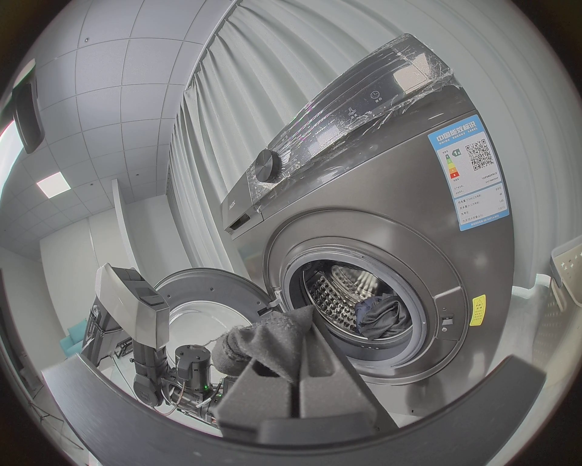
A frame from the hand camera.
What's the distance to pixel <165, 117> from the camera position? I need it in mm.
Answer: The camera is 1582 mm from pixel <165, 117>.
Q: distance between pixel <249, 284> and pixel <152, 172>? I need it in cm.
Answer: About 369.2 cm, straight-line.
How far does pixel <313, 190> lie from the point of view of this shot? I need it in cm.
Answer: Roughly 23.2 cm.
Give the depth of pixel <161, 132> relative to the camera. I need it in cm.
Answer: The depth is 178.2 cm.
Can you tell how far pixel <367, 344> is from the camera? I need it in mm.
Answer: Close to 340 mm.
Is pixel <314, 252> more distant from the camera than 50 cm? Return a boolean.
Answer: False
